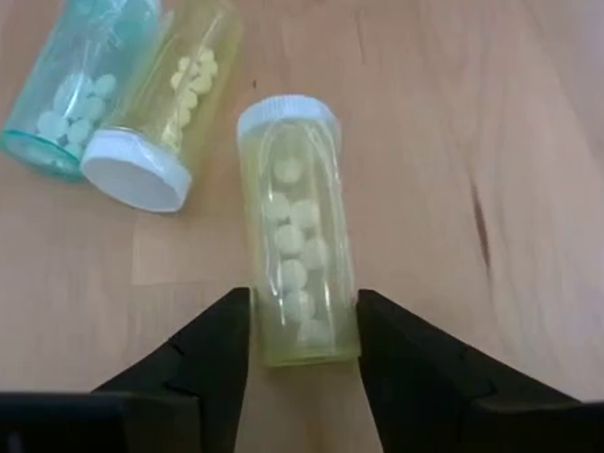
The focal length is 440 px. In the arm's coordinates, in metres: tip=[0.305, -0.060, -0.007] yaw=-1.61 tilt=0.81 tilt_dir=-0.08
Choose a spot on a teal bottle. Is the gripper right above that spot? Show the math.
Teal bottle: pixel (81, 73)
Where the gripper would land: (304, 311)
Offset right in the image ≈ -0.063 m
Offset up in the image ≈ 0.064 m
Image right, in the arm's axes = (cos(yaw), sin(yaw)) = (cos(-1.61), sin(-1.61)) = (-0.039, -0.999)
Image up, in the arm's axes = (-sin(yaw), cos(yaw)) = (0.999, -0.039)
Move = offset right · image right + offset up · image up = -0.063 · (-0.039, -0.999) + 0.064 · (0.999, -0.039) = (0.066, 0.060) m
Target = tip + move = (0.305, -0.060) + (0.066, 0.060) = (0.371, 0.000) m
Distance to move = √(0.066² + 0.060²) = 0.089 m
Lined up (within 0.02 m)? 0.089 ≥ 0.02, so no
